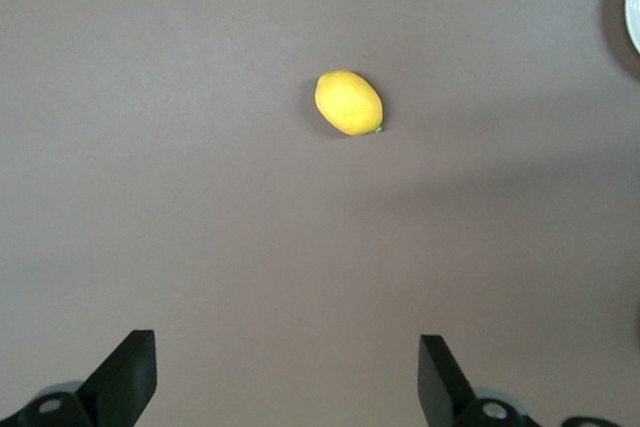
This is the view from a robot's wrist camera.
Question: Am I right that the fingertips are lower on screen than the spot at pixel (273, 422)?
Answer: no

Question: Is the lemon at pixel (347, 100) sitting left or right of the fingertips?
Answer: right

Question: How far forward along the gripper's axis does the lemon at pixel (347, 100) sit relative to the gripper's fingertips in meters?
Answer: 0.350

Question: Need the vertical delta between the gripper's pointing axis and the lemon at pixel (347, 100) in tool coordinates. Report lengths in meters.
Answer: up 0.129

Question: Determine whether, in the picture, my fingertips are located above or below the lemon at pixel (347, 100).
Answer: below

